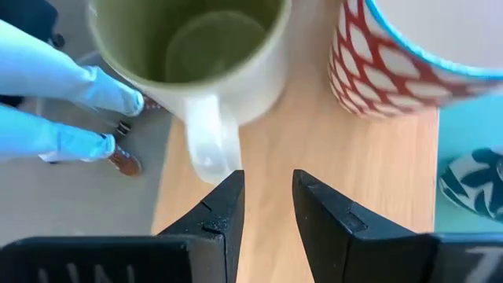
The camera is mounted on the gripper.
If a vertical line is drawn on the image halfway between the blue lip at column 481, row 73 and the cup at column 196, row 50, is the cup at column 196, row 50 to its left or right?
left

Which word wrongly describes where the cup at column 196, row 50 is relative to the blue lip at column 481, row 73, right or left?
right

